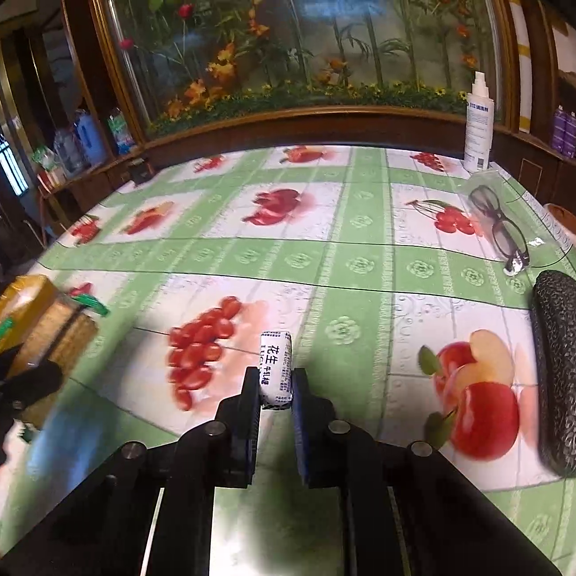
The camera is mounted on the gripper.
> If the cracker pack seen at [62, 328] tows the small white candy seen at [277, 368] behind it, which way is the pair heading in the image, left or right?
left
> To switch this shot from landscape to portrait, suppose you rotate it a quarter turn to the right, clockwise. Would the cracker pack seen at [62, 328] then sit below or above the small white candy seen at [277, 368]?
above
